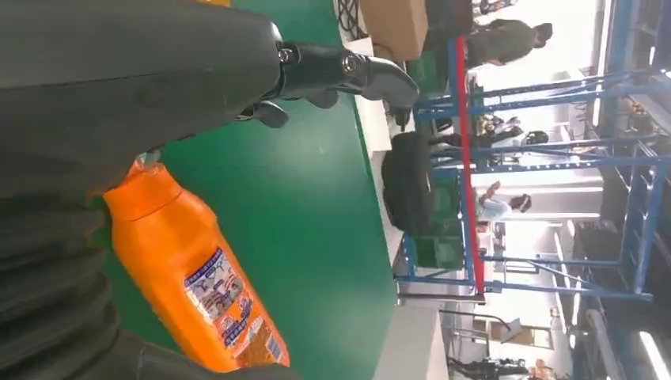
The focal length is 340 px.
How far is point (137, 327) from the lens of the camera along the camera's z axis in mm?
247

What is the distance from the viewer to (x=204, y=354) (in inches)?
10.35

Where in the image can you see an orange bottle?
(199, 277)
